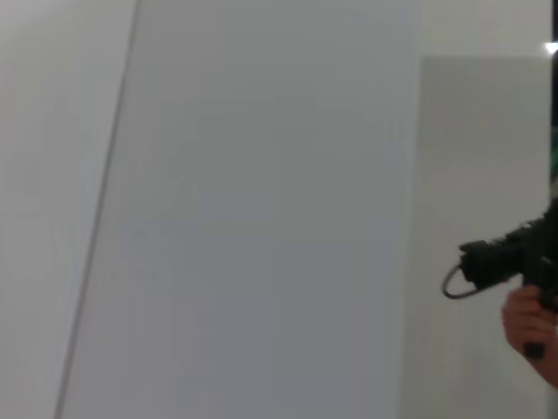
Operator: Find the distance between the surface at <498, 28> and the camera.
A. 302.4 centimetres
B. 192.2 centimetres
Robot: B. 192.2 centimetres
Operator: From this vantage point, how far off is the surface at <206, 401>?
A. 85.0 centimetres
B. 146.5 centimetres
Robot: A. 85.0 centimetres
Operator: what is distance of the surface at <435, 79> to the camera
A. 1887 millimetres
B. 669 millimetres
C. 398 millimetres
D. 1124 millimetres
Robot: A. 1887 millimetres
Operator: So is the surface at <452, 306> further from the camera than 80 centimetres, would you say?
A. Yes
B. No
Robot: A. Yes
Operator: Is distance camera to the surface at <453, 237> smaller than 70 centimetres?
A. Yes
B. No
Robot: B. No
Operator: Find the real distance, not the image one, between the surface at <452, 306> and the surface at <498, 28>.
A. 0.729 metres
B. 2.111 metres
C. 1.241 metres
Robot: A. 0.729 metres
